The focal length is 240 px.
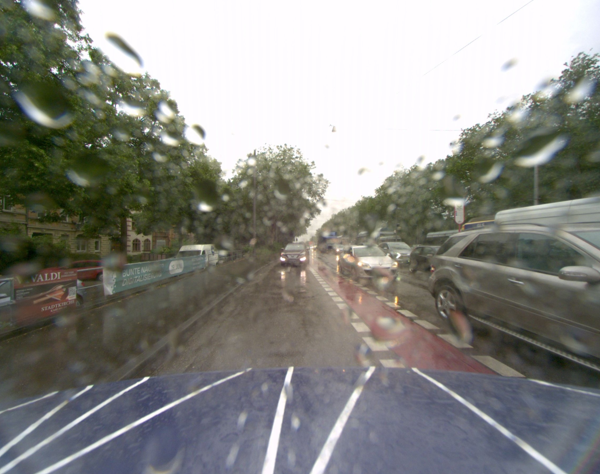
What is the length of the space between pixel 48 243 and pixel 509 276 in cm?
2650

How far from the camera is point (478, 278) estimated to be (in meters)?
3.84

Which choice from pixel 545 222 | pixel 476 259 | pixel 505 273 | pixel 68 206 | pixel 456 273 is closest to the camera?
pixel 505 273

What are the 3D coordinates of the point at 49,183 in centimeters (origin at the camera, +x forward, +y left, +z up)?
(748, 806, 170)

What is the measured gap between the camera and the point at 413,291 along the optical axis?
8.40 m

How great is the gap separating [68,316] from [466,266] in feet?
25.3

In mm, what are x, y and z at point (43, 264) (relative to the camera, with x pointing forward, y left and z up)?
(17974, 20104, -2127)

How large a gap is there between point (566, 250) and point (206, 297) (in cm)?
738

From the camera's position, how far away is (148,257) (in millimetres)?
38063

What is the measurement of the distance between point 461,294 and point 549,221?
389cm

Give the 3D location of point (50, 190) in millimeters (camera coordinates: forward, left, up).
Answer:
(7677, 8230, 1535)

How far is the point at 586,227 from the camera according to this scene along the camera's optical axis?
5.19 meters

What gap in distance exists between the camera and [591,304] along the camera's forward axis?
241 cm

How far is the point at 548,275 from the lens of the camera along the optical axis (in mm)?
2714

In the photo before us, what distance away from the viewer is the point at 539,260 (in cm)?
301

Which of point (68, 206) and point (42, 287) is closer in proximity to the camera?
point (42, 287)

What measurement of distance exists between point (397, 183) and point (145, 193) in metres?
62.1

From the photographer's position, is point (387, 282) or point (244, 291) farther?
point (387, 282)

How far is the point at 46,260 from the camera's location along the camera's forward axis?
1826 cm

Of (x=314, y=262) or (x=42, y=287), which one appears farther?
(x=314, y=262)

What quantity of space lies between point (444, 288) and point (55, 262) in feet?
89.2

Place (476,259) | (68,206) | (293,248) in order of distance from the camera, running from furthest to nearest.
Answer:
1. (293,248)
2. (68,206)
3. (476,259)

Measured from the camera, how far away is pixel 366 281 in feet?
30.8
